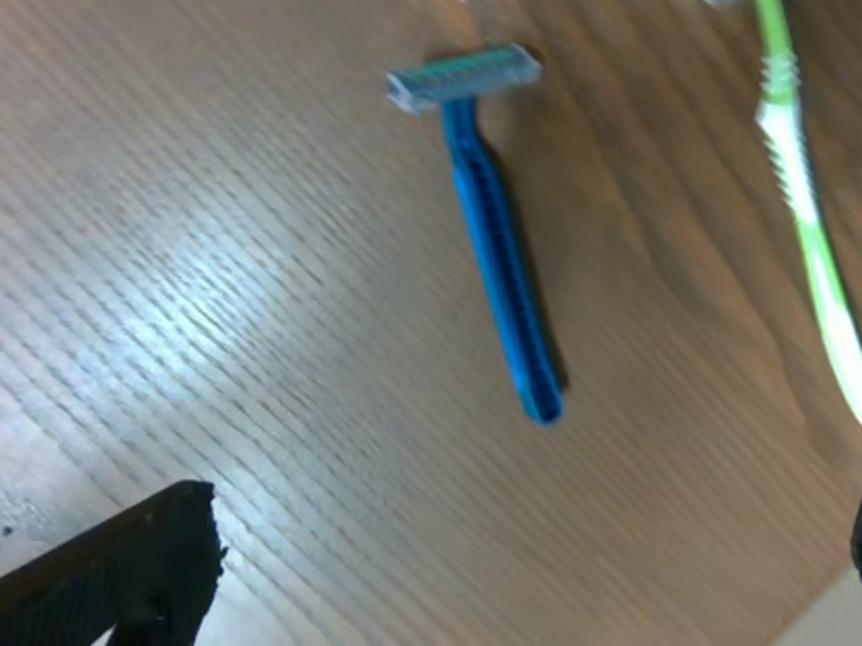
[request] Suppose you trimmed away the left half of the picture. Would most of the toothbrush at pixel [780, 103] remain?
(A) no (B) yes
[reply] (B) yes
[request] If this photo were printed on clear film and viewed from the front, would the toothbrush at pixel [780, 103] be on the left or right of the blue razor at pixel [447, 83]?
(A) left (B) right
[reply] (B) right
